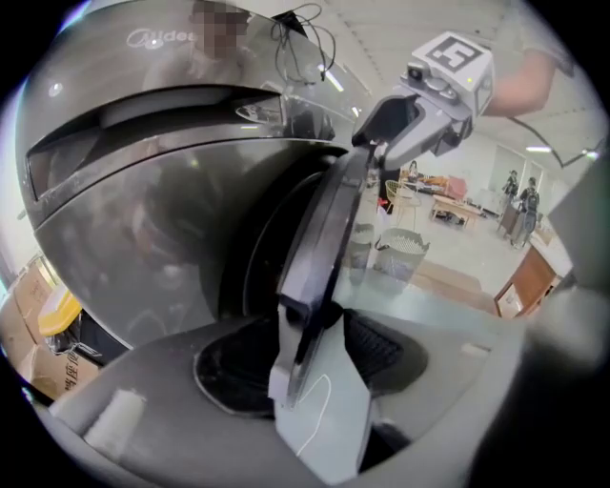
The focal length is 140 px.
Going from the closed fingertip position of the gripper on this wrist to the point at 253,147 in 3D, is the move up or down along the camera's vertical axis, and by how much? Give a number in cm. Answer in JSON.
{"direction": "up", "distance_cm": 12.5}

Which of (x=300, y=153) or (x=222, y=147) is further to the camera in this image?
(x=300, y=153)

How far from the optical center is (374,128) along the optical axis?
15.2 centimetres

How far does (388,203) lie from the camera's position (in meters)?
2.219

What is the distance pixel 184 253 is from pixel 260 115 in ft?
0.373

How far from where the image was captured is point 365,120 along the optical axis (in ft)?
0.487

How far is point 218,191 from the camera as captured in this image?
87 millimetres

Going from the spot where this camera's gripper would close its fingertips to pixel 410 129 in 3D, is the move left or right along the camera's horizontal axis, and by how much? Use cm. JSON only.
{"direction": "right", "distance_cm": 11.1}

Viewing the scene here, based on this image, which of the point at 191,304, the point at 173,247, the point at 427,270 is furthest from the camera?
the point at 427,270

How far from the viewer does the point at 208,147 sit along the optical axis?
0.226ft

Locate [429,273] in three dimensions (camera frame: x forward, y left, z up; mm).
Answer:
(967, -1002, -253)

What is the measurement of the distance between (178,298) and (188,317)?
2.4cm

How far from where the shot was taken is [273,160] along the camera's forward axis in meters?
0.112

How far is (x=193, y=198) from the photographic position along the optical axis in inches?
2.94

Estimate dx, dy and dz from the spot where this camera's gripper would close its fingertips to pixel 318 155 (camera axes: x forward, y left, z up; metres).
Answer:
(0.047, -0.005, 0.158)

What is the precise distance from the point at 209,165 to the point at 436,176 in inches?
232.21

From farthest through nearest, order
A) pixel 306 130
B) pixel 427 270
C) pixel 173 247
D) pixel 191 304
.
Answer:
1. pixel 427 270
2. pixel 306 130
3. pixel 191 304
4. pixel 173 247

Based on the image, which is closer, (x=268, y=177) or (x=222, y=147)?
(x=222, y=147)

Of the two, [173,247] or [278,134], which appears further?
[278,134]

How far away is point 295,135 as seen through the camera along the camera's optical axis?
11.8 cm

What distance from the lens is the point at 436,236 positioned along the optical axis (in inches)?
74.09

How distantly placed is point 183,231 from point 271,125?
0.102 metres

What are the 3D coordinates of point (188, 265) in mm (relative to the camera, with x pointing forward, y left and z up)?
(85, 86, -17)

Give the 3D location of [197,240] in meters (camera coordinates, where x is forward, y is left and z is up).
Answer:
(0.086, 0.077, 0.001)

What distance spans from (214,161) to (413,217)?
3055mm

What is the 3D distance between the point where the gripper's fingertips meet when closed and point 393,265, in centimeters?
95.2

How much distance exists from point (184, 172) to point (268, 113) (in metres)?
0.076
